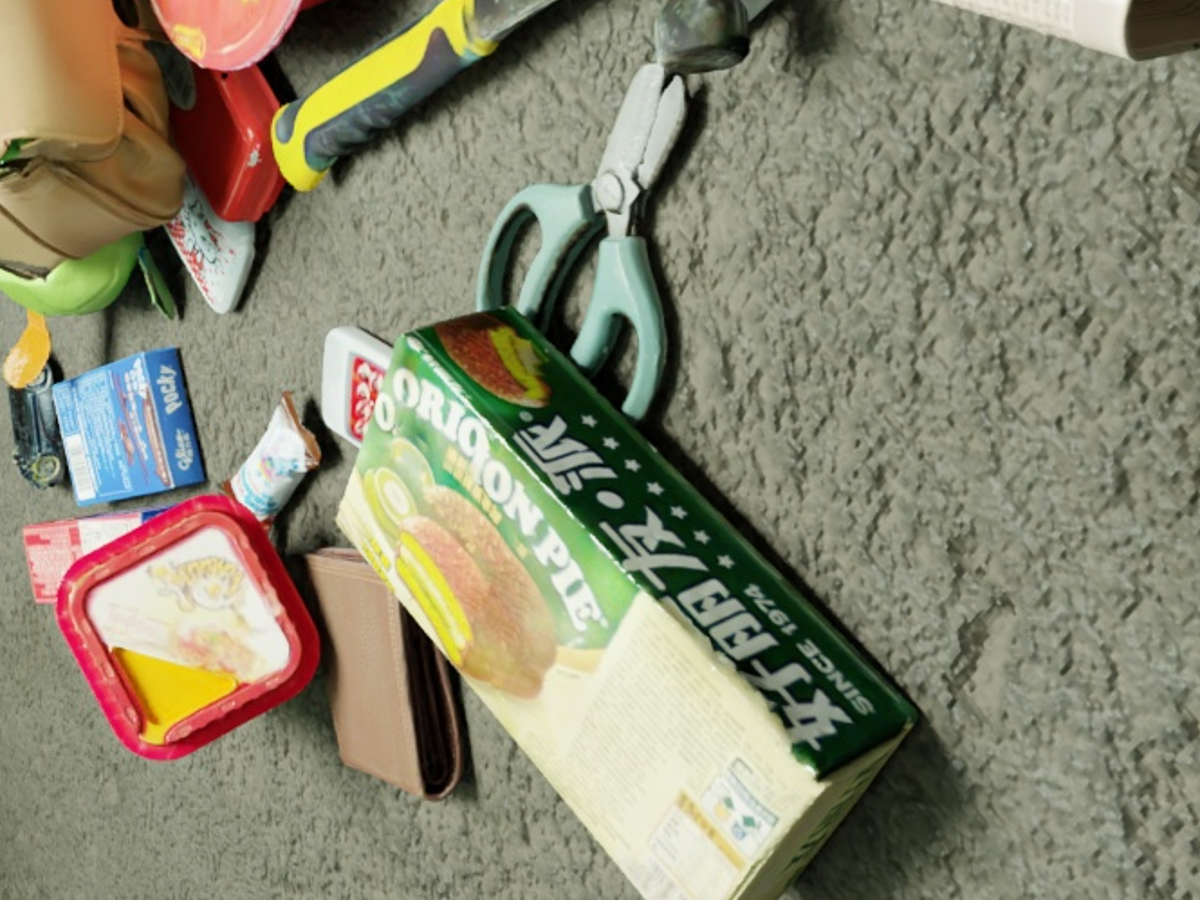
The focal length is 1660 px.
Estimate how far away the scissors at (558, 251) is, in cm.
66.1
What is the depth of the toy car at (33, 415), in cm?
117.3
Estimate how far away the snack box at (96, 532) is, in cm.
105.9
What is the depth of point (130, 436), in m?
1.043
